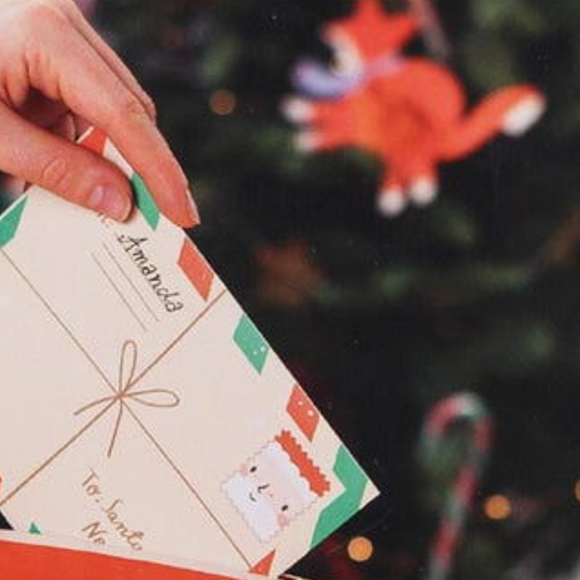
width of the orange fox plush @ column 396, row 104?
11 centimetres
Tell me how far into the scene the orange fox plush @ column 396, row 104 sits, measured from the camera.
137 centimetres
